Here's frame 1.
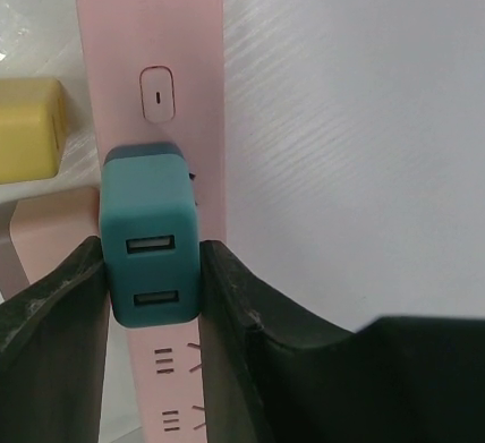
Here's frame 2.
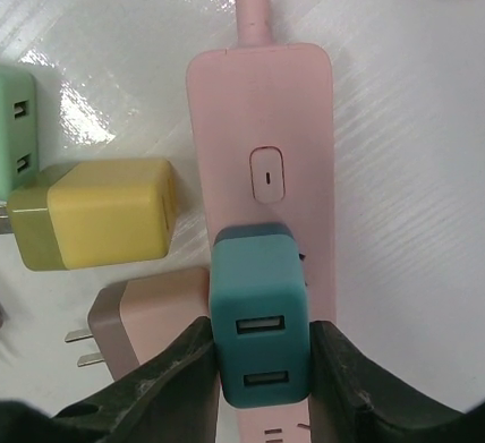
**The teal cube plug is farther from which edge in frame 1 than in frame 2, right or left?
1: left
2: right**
2

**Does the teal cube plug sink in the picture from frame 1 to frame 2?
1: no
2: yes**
2

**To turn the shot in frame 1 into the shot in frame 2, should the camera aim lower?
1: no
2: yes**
1

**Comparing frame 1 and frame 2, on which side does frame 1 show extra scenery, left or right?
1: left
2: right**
2

